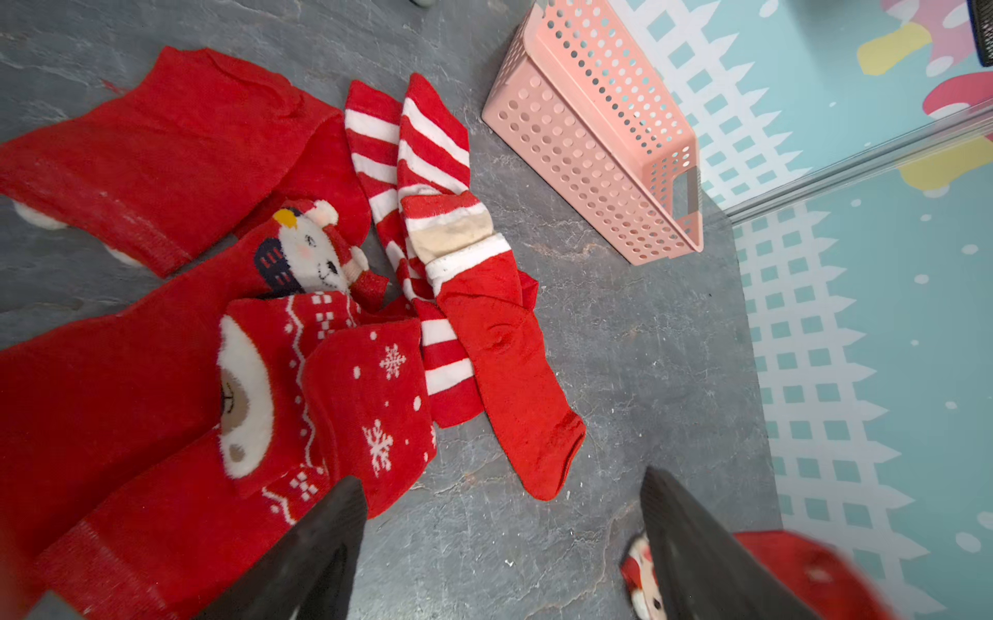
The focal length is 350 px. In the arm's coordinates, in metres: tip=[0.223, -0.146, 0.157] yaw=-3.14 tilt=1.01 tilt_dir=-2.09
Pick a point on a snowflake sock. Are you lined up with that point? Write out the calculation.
Snowflake sock: at (363, 371)
Spot straight below the gripper: (378, 473)
Error right in the picture ≈ -0.014 m
Error up in the picture ≈ 0.043 m
Picture right, in the arm's axes = (cos(yaw), sin(yaw)) = (cos(-3.14), sin(-3.14)) = (-1.000, -0.002)
Picture up, in the arm's axes = (-sin(yaw), cos(yaw)) = (0.002, -1.000)
Move = error right × picture right + error up × picture up = -0.014 × (-1.000, -0.002) + 0.043 × (0.002, -1.000) = (0.014, -0.043) m
Target = tip + move = (0.223, -0.146) + (0.014, -0.043) = (0.237, -0.189) m
Length of the move = √(0.014² + (-0.043)²) = 0.045 m
Lined up (within 0.02 m)? 0.045 ≥ 0.02, so no
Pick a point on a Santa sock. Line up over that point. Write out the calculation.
Santa sock: at (153, 171)
Spot straight below the gripper: (378, 473)
Error right in the picture ≈ -0.113 m
Error up in the picture ≈ 0.125 m
Picture right, in the arm's axes = (cos(yaw), sin(yaw)) = (cos(-3.14), sin(-3.14)) = (-1.000, -0.002)
Picture up, in the arm's axes = (-sin(yaw), cos(yaw)) = (0.002, -1.000)
Move = error right × picture right + error up × picture up = -0.113 × (-1.000, -0.002) + 0.125 × (0.002, -1.000) = (0.113, -0.125) m
Target = tip + move = (0.223, -0.146) + (0.113, -0.125) = (0.336, -0.271) m
Length of the move = √(0.113² + (-0.125)²) = 0.169 m
Lined up before moving (within 0.02 m)? 0.169 ≥ 0.02, so no
